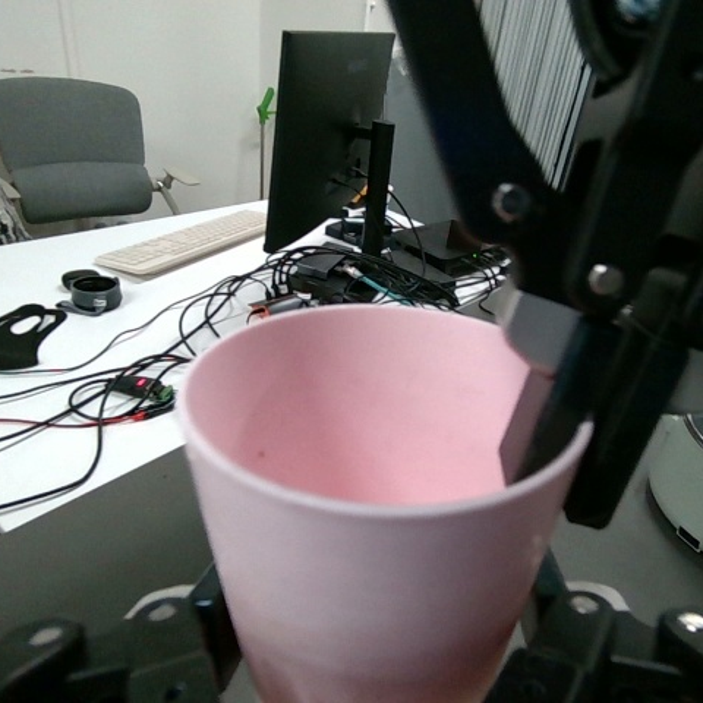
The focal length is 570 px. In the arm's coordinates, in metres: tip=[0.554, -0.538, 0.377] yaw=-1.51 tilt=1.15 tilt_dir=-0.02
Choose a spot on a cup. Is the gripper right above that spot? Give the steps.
Cup: at (366, 484)
Where the gripper would land: (393, 572)
Error right in the picture ≈ -0.011 m
Error up in the picture ≈ 0.004 m
Picture right, in the arm's axes = (cos(yaw), sin(yaw)) = (cos(-1.51), sin(-1.51)) = (0.061, -0.998)
Picture up, in the arm's axes = (-sin(yaw), cos(yaw)) = (0.998, 0.061)
Move = error right · picture right + error up · picture up = -0.011 · (0.061, -0.998) + 0.004 · (0.998, 0.061) = (0.003, 0.011) m
Goal = tip + move = (0.554, -0.538) + (0.003, 0.011) = (0.557, -0.527) m
Distance to move = √(0.003² + 0.011²) = 0.011 m
Lined up (within 0.02 m)? 0.011 < 0.02, so yes
